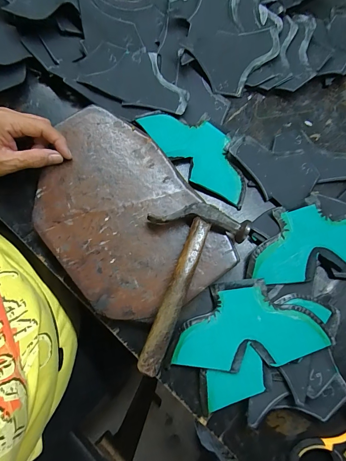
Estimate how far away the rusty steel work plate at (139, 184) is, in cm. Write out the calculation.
Edges: (57, 125), (192, 299)
Real size: about 26.1 cm
Apparent size = sqrt((192 - 57)^2 + (299 - 125)^2) = 220 px
Focal length: about 290 px
Distance from the camera = focal length * real size / apparent size = 290 * 26.1 / 220 = 34.4 cm
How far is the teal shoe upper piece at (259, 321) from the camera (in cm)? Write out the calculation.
Edges: (171, 356), (330, 341)
Real size: about 17.5 cm
Apparent size = sqrt((330 - 171)^2 + (356 - 341)^2) = 160 px
Distance from the camera = focal length * real size / apparent size = 290 * 17.5 / 160 = 31.7 cm
